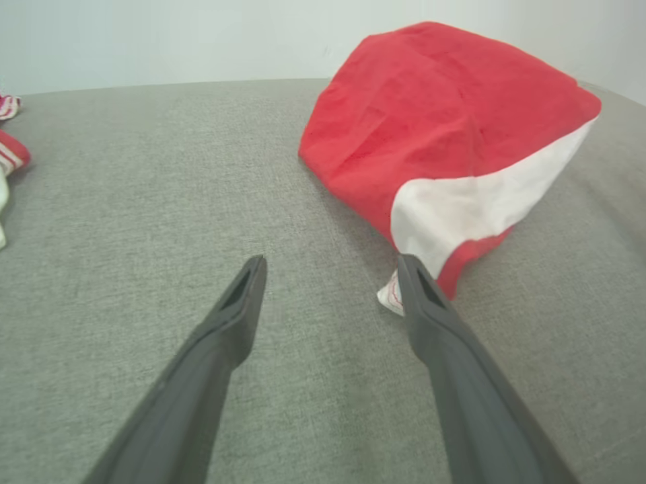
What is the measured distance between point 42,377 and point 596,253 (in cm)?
30.7

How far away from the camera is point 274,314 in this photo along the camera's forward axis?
0.159m

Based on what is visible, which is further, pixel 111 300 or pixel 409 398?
pixel 111 300

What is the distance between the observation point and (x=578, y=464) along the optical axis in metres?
0.121

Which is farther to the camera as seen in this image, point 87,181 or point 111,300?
point 87,181

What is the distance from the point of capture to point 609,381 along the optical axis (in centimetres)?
14.5

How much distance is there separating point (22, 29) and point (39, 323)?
54.7 cm

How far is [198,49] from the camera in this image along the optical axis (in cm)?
53.5

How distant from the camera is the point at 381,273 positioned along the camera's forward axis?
17.8cm

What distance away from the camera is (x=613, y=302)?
176mm

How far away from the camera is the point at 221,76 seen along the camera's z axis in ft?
1.865

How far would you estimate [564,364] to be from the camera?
0.149 metres

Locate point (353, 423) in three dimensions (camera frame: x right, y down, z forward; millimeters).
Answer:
(13, 76, 130)

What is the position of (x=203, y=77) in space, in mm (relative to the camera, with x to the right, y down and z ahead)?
(-202, -281, 562)

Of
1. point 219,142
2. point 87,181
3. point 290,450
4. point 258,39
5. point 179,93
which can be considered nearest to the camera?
point 290,450

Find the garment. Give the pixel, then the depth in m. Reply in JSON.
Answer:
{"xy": [435, 114], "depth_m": 0.196}

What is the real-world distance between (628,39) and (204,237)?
1.091 meters

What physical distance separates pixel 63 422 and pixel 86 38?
577 millimetres
